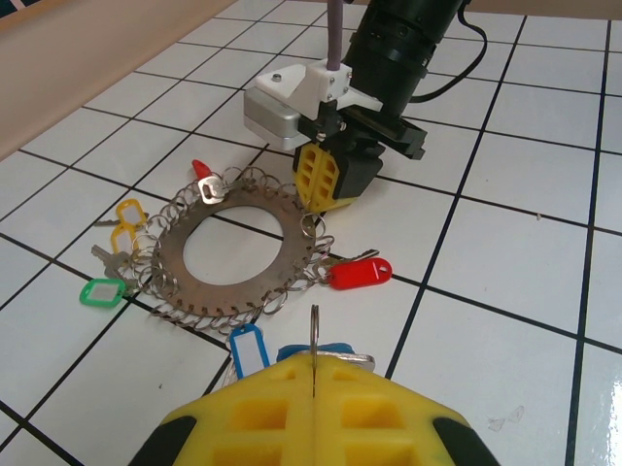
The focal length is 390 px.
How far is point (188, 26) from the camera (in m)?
0.665
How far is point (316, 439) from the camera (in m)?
0.058
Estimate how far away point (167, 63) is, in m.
0.577
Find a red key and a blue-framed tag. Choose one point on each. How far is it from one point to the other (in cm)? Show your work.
Red key: at (361, 273), depth ≈ 28.2 cm
Blue-framed tag: at (248, 348), depth ≈ 25.9 cm
Gap across the image ≈ 9.3 cm
Depth gap = 28.2 - 25.9 = 2.3 cm
Distance = √(gap across the image² + depth gap²) = √(9.3² + 2.3²) = 9.6 cm
